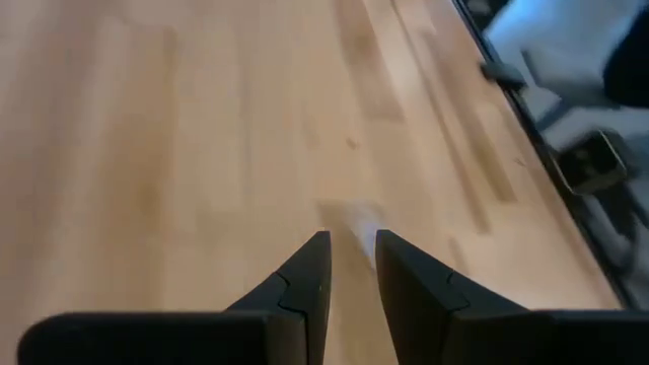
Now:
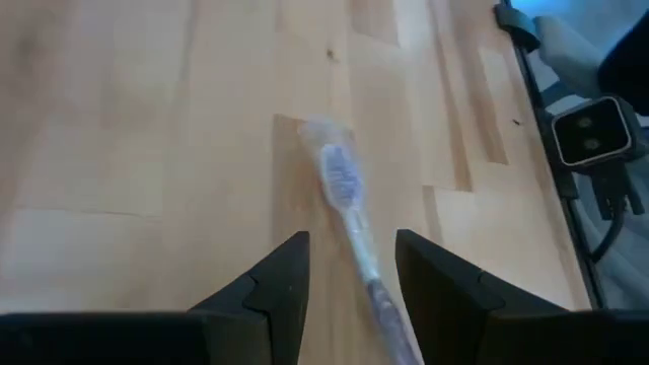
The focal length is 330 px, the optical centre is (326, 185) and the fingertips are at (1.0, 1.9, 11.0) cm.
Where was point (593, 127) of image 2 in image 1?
[590, 158]
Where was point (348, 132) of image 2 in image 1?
[377, 203]
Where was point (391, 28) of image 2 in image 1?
[395, 106]
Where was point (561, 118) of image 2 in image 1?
[562, 153]
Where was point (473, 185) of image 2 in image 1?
[490, 225]
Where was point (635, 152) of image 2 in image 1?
[631, 173]
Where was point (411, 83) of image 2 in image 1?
[419, 149]
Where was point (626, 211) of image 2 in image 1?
[635, 224]
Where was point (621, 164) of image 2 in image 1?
[622, 184]
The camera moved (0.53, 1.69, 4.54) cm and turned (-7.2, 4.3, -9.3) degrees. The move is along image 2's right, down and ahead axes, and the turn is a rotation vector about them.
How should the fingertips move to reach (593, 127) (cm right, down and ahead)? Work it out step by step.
Match in image 1: (590, 158)
Lens distortion: small
With the camera's turn undone = (590, 158) rotated by (7.2, -4.3, 9.3) degrees = (558, 158)
Shift in x = 558 − 593 = -35 px
Pixels from centre = 558 − 326 = 232 px
Depth = (focal length × move right − pixels from centre × move ahead) / shift = (330 × 0.53 − 232 × 4.54) / (-35) = (174.9 − 1053.28) / (-35) = -878.38 / (-35) = 25.1 cm
Right of the camera ≈ 20.7 cm
Down from the camera ≈ -4.5 cm
From the fingertips = (right, down, depth) − fingertips = (20.7, -4.5, 25.1) − (1.0, 1.9, 11.0) = (19.7, -6.4, 14.1) cm
Between the fingers? no
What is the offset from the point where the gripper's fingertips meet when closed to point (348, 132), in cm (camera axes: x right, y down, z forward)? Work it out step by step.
Match in image 1: (377, 203)
Lens distortion: small
With the camera's turn undone = (377, 203) rotated by (7.2, -4.3, 9.3) degrees = (352, 168)
Shift in y = 168 − 132 = 36 px
Pixels from centre = 168 − 185 = -17 px
Depth = (focal length × move down − pixels from centre × move ahead) / shift = (330 × 1.69 − (-17) × 4.54) / 36 = (557.7 − (-77.18)) / 36 = 634.88 / 36 = 17.6 cm
Right of the camera = (x − centre x) × depth / focal length = (348 − 326) × 17.6 / 330 = 1.2 cm
Down from the camera = (y − centre y) × depth / focal length = (132 − 185) × 17.6 / 330 = -2.8 cm
From the fingertips = (right, down, depth) − fingertips = (1.2, -2.8, 17.6) − (1.0, 1.9, 11.0) = (0.2, -4.7, 6.6) cm
Between the fingers? no
